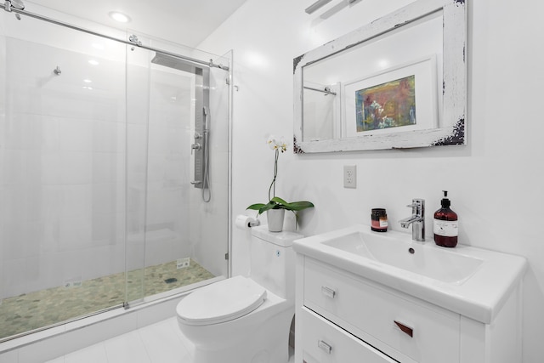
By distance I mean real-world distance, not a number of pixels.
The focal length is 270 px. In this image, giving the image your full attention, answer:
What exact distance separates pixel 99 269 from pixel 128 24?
226cm

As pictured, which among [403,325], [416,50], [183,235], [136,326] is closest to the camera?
[403,325]

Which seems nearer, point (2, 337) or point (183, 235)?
point (2, 337)

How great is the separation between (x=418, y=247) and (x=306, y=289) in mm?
456

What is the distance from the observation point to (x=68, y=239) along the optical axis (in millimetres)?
2213

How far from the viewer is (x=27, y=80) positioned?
196 cm

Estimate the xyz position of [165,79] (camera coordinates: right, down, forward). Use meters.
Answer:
(-0.90, -0.86, 2.25)

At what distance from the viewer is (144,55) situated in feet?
6.89

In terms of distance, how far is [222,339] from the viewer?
128 cm

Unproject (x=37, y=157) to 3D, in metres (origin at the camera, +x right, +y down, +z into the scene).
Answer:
(-1.80, -0.18, 2.05)

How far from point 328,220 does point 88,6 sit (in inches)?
103

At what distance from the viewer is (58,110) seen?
2102 millimetres

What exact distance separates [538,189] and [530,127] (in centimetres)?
20

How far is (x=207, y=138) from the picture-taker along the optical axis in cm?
249

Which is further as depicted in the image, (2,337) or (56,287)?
(56,287)

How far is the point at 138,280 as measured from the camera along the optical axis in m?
2.08

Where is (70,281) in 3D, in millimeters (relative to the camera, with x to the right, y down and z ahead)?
(-1602, 796, 2121)

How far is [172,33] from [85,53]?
0.87 meters

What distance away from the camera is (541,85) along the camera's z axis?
831 mm

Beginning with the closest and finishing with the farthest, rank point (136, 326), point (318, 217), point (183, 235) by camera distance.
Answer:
point (318, 217) → point (136, 326) → point (183, 235)

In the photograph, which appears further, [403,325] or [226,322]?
[226,322]

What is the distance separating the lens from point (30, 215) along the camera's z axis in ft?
6.69

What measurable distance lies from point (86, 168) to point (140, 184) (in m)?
0.57
